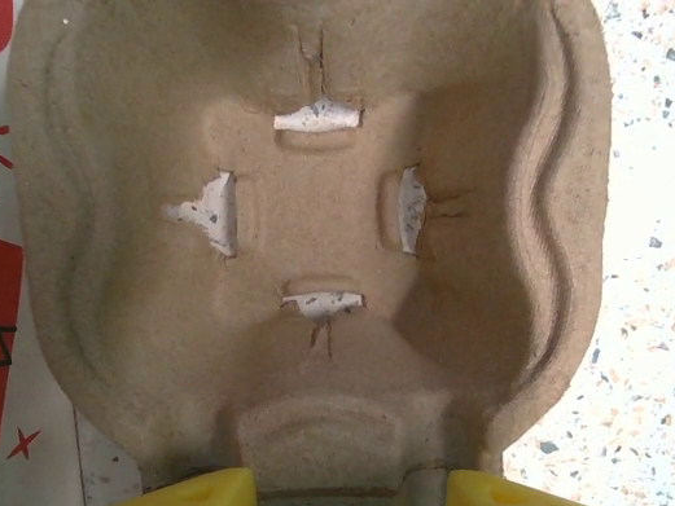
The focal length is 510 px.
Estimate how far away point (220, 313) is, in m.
0.13
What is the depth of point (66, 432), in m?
0.14
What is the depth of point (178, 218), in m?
0.11
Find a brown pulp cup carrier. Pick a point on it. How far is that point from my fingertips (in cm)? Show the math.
Where the fingertips would meet: at (350, 494), depth ≈ 9.3 cm
Brown pulp cup carrier: at (324, 119), depth ≈ 12.7 cm
Forward = object depth − fingertip depth = 12.7 − 9.3 = 3.4 cm
Right of the fingertips ≈ -0.6 cm
Down from the fingertips ≈ -8.2 cm
Straight-line distance = √(forward² + right² + down²) = √(3.4² + (-0.6)² + (-8.2)²) = 8.9 cm
